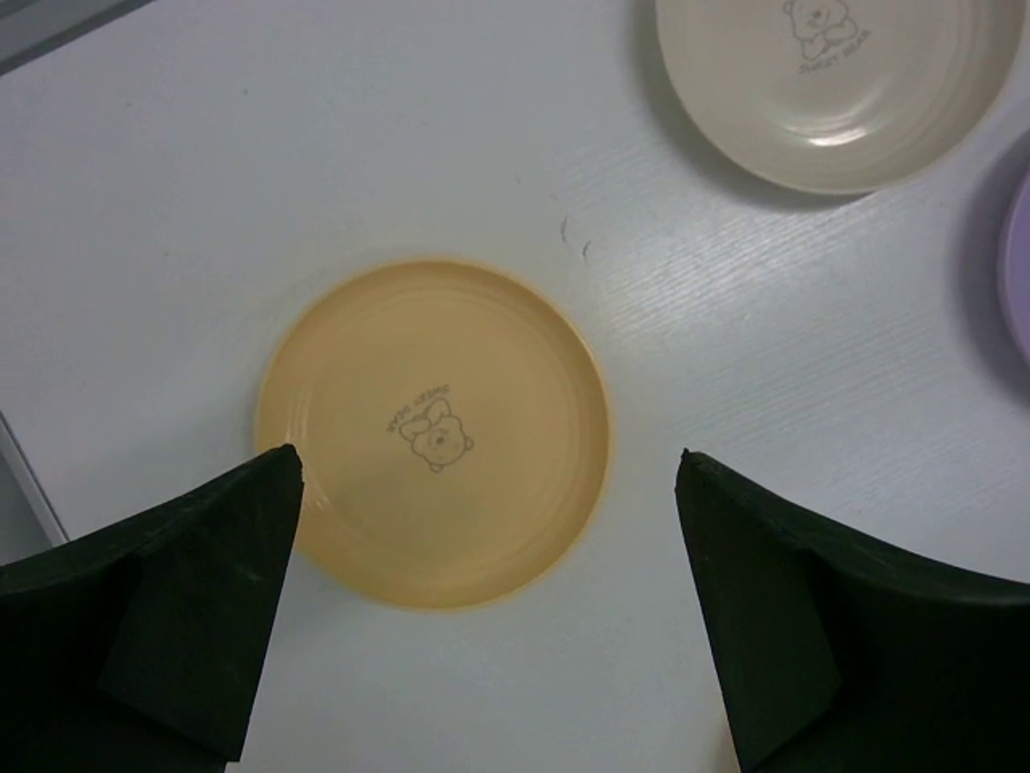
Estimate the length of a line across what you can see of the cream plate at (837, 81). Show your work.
True size ≈ 17.4 cm
Edge pixels: (678, 97), (995, 97)
Size in pixels = 995 − 678 = 317 px
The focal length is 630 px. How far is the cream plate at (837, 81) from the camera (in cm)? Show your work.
Depth = focal length × true size / size in pixels = 630 × 17.4 / 317 = 34.6 cm
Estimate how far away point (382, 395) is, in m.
0.36
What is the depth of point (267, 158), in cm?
35.9
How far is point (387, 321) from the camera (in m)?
0.36
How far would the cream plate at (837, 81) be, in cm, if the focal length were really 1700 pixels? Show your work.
Depth = focal length × true size / size in pixels = 1700 × 17.4 / 317 = 93.3 cm
